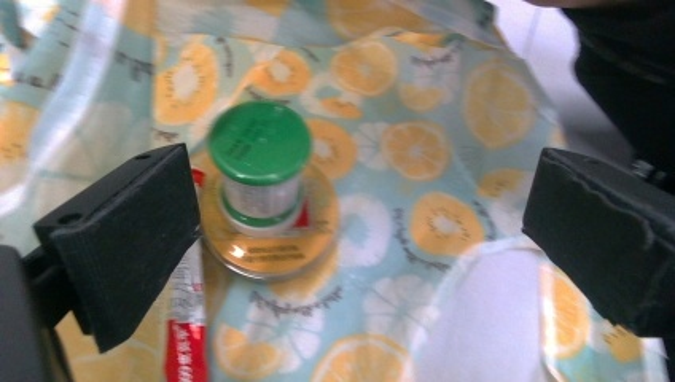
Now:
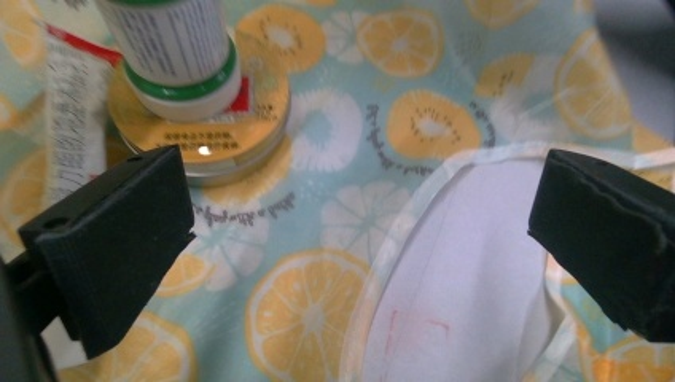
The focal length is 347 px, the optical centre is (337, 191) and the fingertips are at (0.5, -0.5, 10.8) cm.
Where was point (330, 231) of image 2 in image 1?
[372, 319]
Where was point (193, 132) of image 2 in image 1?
[269, 246]
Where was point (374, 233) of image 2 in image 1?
[408, 322]
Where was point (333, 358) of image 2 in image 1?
out of view
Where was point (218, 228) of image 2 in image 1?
[284, 319]
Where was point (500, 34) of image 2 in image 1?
[496, 153]
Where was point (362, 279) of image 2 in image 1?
[401, 361]
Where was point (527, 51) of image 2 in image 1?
[517, 168]
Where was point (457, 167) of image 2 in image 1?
[468, 262]
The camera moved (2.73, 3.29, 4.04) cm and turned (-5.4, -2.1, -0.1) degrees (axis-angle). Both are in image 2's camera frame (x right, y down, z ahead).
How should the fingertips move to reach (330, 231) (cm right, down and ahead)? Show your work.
Same point in image 1: (372, 319)
Lens distortion: small
With the camera's turn undone = (372, 319) rotated by (5.4, 2.1, 0.1) degrees = (383, 284)
Parallax in x = 383 - 330 = 53 px
Pixels from centre = 383 - 337 = 46 px
Depth = (focal length * move right - pixels from centre * move ahead) / parallax = (347 * 2.73 - 46 * 4.04) / 53 = (947.31 - 185.84) / 53 = 761.47 / 53 = 14.4 cm
Right of the camera = (x - centre x) * depth / focal length = (330 - 337) * 14.4 / 347 = -0.3 cm
Down from the camera = (y - centre y) * depth / focal length = (231 - 191) * 14.4 / 347 = 1.7 cm
From the fingertips = (right, down, depth) - fingertips = (-0.3, 1.7, 14.4) - (0.5, -0.5, 10.8) = (-0.8, 2.2, 3.6) cm
Between the fingers? no
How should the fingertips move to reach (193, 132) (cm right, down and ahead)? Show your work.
Same point in image 1: (269, 246)
Lens distortion: small
With the camera's turn undone = (269, 246) rotated by (5.4, 2.1, 0.1) degrees = (283, 213)
Parallax in x = 283 - 193 = 90 px
Pixels from centre = 283 - 337 = -54 px
Depth = (focal length * move right - pixels from centre * move ahead) / parallax = (347 * 2.73 - (-54) * 4.04) / 90 = (947.31 - (-218.16)) / 90 = 1165.47 / 90 = 12.9 cm
Right of the camera = (x - centre x) * depth / focal length = (193 - 337) * 12.9 / 347 = -5.4 cm
Down from the camera = (y - centre y) * depth / focal length = (132 - 191) * 12.9 / 347 = -2.2 cm
From the fingertips = (right, down, depth) - fingertips = (-5.4, -2.2, 12.9) - (0.5, -0.5, 10.8) = (-5.9, -1.7, 2.1) cm
Between the fingers? no
